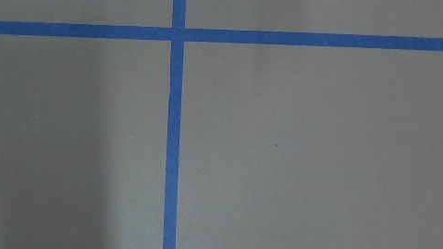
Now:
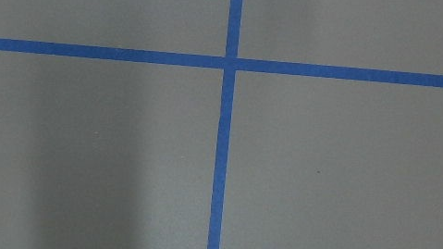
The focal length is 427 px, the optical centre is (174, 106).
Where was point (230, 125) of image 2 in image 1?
[181, 101]
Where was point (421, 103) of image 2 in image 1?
[381, 67]
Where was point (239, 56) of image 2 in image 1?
[186, 25]
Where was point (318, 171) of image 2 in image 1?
[276, 145]
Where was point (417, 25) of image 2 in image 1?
out of view
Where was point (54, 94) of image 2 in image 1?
out of view
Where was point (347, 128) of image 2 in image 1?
[305, 97]
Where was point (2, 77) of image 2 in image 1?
out of view
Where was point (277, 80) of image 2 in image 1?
[229, 50]
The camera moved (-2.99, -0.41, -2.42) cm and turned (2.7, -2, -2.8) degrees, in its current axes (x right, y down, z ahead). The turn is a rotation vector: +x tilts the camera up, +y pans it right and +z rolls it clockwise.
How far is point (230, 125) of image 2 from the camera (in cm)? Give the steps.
Match in image 1: (181, 101)
Lens distortion: small
With the camera's turn undone = (181, 101) rotated by (-2.7, 2, 2.8) degrees = (196, 122)
Shift in x = 196 - 230 = -34 px
Pixels from centre = 196 - 174 = 22 px
Depth = (focal length * move right - pixels from centre * move ahead) / shift = (427 * (-2.99) - 22 * (-2.42)) / (-34) = (-1276.73 - (-53.24)) / (-34) = -1223.49 / (-34) = 36.0 cm
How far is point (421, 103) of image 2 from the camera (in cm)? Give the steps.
Match in image 1: (381, 67)
Lens distortion: small
With the camera's turn undone = (381, 67) rotated by (-2.7, 2, 2.8) degrees = (400, 97)
Shift in x = 400 - 421 = -21 px
Pixels from centre = 400 - 174 = 226 px
Depth = (focal length * move right - pixels from centre * move ahead) / shift = (427 * (-2.99) - 226 * (-2.42)) / (-21) = (-1276.73 - (-546.92)) / (-21) = -729.81 / (-21) = 34.8 cm
